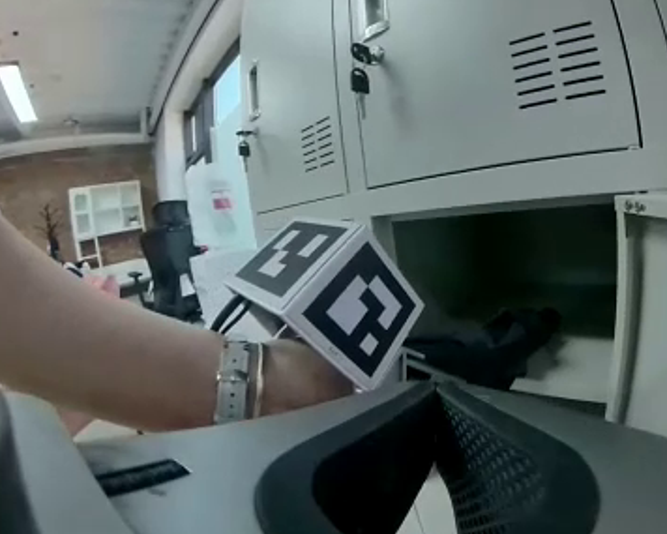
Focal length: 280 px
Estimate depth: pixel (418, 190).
Somewhere near 25cm.
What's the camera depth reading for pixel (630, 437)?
I'd say 4cm.
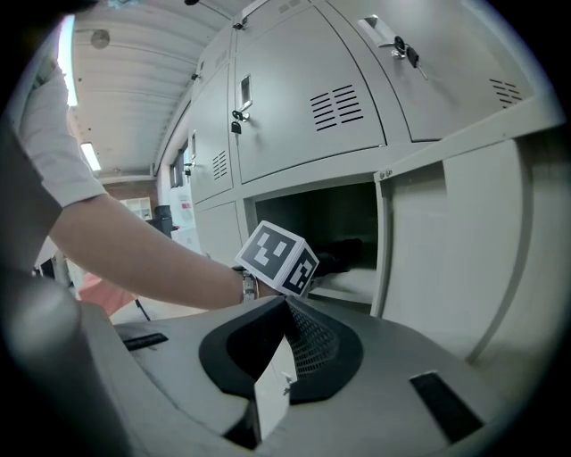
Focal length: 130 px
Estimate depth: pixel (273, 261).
Somewhere near 14cm.
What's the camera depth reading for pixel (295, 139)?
I'd say 18cm.
